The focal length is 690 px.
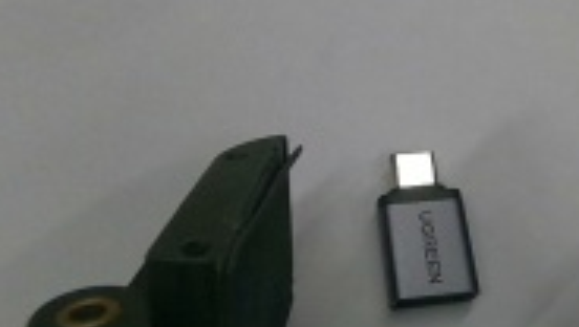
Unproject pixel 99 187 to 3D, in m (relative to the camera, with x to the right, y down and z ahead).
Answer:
(-0.031, 0.004, 0.121)

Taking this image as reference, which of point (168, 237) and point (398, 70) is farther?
point (398, 70)

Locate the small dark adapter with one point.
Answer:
(429, 249)

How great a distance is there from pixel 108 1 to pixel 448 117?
0.228 ft

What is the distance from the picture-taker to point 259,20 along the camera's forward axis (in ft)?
0.446

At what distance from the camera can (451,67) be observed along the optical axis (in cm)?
13.1

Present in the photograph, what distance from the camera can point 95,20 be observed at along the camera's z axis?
136mm

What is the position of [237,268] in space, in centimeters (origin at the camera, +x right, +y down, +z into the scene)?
(-0.5, 1.1, 7.1)

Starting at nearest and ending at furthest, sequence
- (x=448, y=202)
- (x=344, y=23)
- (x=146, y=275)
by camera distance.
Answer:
1. (x=146, y=275)
2. (x=448, y=202)
3. (x=344, y=23)

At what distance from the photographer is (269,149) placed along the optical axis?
3.59 inches

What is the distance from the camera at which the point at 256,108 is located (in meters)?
0.128

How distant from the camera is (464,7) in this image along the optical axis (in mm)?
137

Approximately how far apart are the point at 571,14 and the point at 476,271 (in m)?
0.062

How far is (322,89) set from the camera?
129 millimetres

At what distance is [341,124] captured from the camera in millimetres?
126

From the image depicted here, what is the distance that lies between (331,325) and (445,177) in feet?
0.110

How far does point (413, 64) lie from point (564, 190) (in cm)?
3.8

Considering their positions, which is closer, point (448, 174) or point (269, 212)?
point (269, 212)
